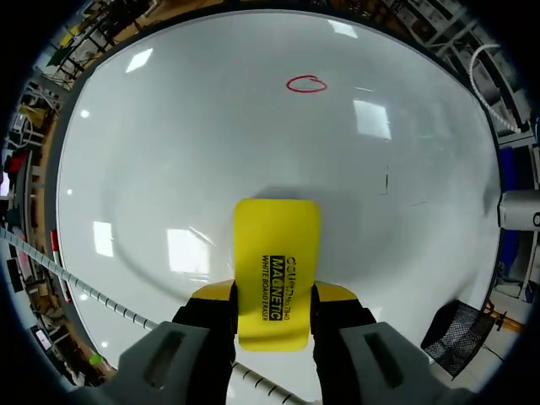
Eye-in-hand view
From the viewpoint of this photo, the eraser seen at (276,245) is 93 mm away.
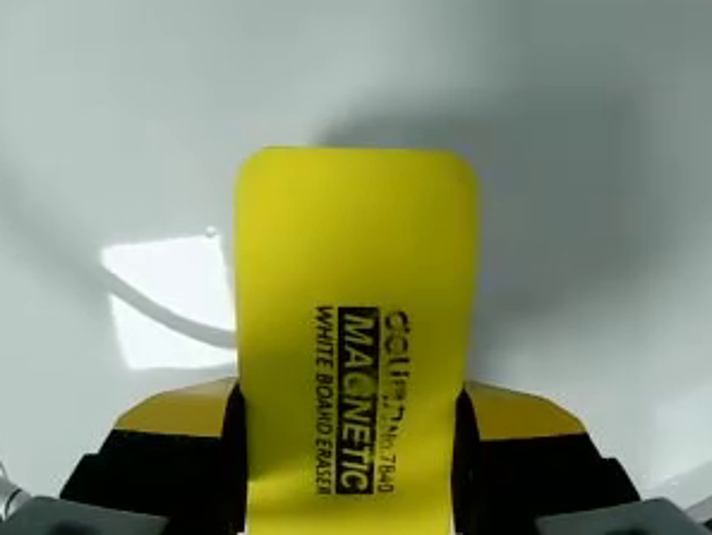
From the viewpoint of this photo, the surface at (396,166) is 94 mm away.
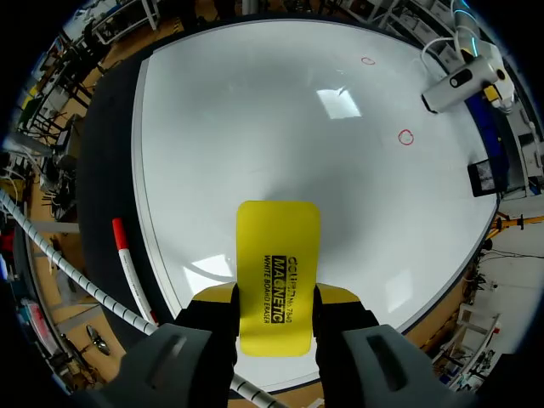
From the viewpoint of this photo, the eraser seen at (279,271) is 92 mm away.
